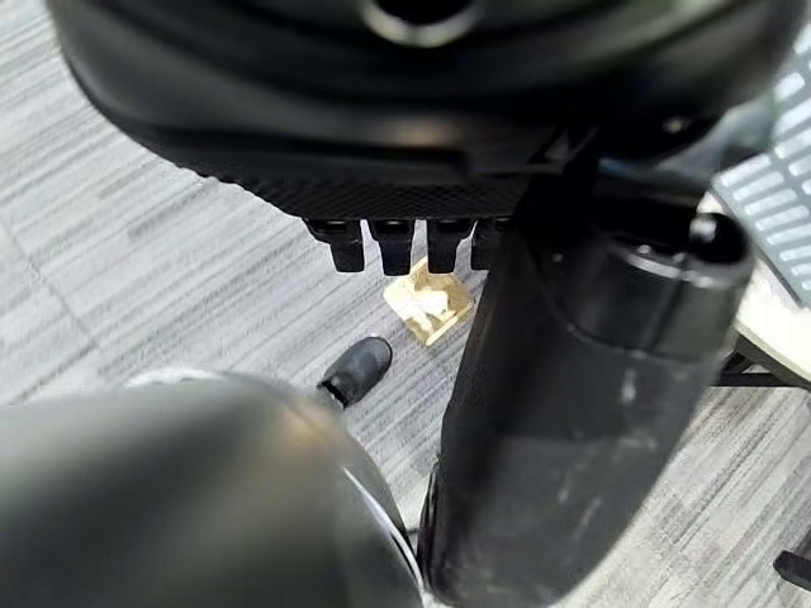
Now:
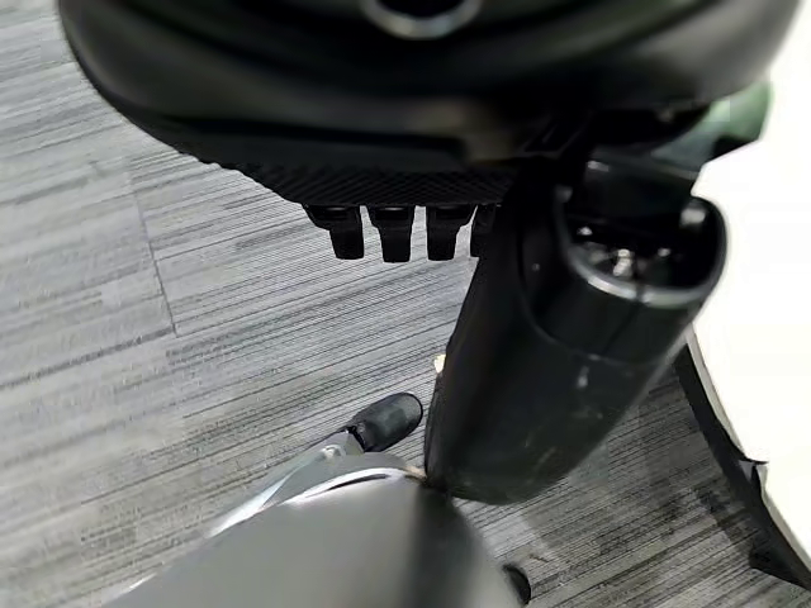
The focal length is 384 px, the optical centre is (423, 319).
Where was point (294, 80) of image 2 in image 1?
on the gripper
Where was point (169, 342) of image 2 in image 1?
[96, 360]
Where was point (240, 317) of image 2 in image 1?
[164, 310]
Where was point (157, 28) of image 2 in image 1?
on the gripper
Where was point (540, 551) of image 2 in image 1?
hidden
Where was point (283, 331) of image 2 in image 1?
[216, 309]
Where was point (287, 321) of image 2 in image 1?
[217, 299]
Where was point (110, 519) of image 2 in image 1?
hidden
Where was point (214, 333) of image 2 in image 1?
[143, 335]
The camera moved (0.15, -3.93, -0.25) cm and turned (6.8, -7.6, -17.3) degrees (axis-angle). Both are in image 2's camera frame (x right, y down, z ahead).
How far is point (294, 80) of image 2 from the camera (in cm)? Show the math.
Match in image 1: it moves with the camera, so can't triangulate
Depth by eye ≈ 4.2 cm
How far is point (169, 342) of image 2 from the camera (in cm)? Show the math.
Match in image 1: (96, 360)
Lens distortion: small
Without the rotation = (96, 360) rotated by (-6.8, 7.6, 17.3) degrees = (170, 316)
Shift in y = 316 − 342 = -26 px
Pixels from centre = 316 − 319 = -3 px
Depth = (focal length × move down − pixels from centre × move ahead) ÷ shift = (384 × (-3.93) − (-3) × (-0.25)) ÷ (-26) = (-1509.12 − 0.75) ÷ (-26) = -1509.87 ÷ (-26) = 58.1 cm
